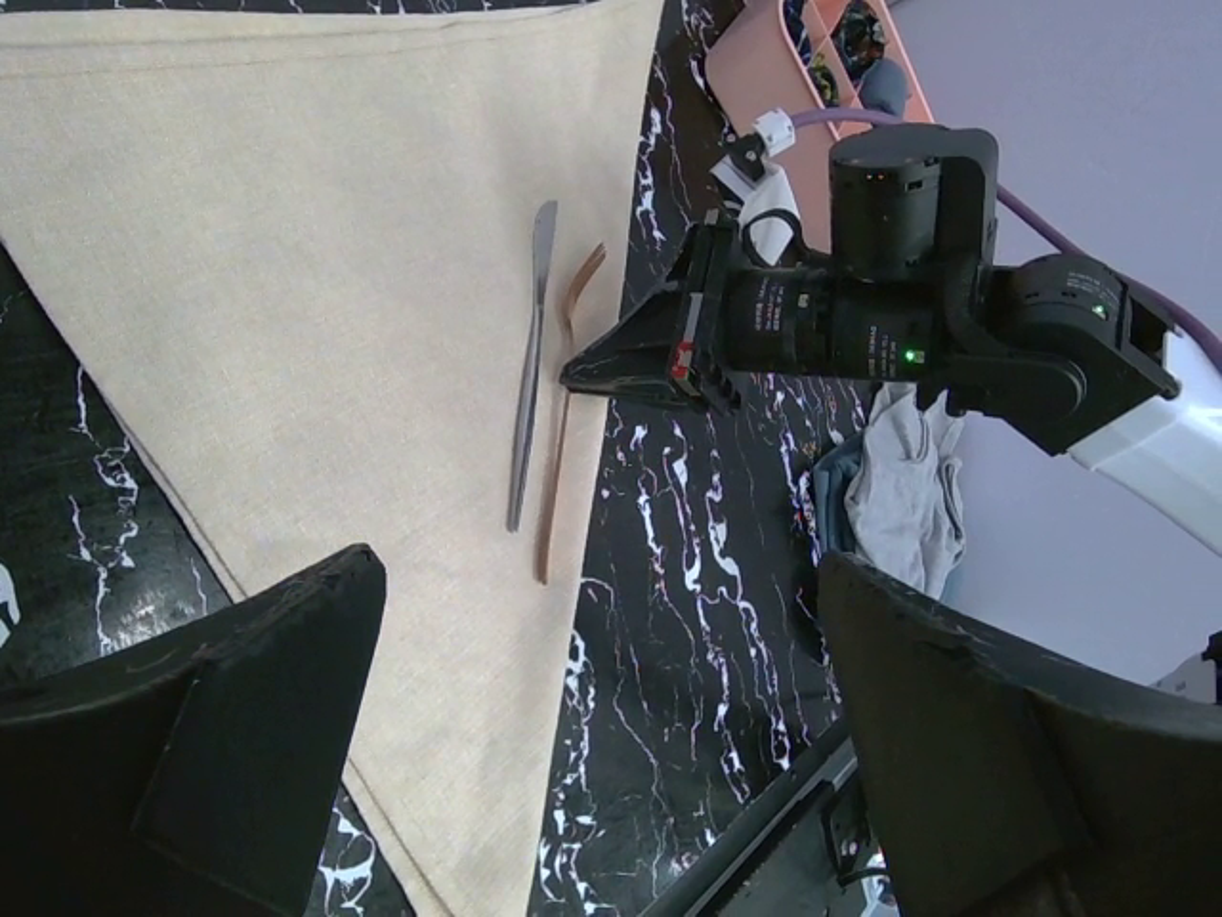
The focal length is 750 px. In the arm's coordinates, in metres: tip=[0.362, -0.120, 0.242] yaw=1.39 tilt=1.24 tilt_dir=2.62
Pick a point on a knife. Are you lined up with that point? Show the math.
Knife: pixel (545, 220)
Going straight down, the gripper lands at: (214, 597)
Gap right in the picture ≈ 0.160 m
Gap up in the picture ≈ 0.243 m
Picture right, in the arm's axes = (cos(yaw), sin(yaw)) = (cos(1.39), sin(1.39)) = (0.180, 0.984)
Picture up, in the arm's axes = (-sin(yaw), cos(yaw)) = (-0.984, 0.180)
Move = gap right × picture right + gap up × picture up = 0.160 × (0.180, 0.984) + 0.243 × (-0.984, 0.180) = (-0.210, 0.201) m
New position = tip + move = (0.362, -0.120) + (-0.210, 0.201) = (0.152, 0.081) m
Length of the move = √((-0.210)² + 0.201²) = 0.291 m
Lined up (within 0.02 m)? 0.291 ≥ 0.02, so no
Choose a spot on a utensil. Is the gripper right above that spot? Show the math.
Utensil: pixel (596, 258)
Going straight down, the gripper lands at: (214, 597)
Gap right in the picture ≈ 0.204 m
Gap up in the picture ≈ 0.232 m
Picture right, in the arm's axes = (cos(yaw), sin(yaw)) = (cos(1.39), sin(1.39)) = (0.180, 0.984)
Picture up, in the arm's axes = (-sin(yaw), cos(yaw)) = (-0.984, 0.180)
Move = gap right × picture right + gap up × picture up = 0.204 × (0.180, 0.984) + 0.232 × (-0.984, 0.180) = (-0.192, 0.242) m
New position = tip + move = (0.362, -0.120) + (-0.192, 0.242) = (0.170, 0.122) m
Length of the move = √((-0.192)² + 0.242²) = 0.309 m
Lined up (within 0.02 m)? 0.309 ≥ 0.02, so no
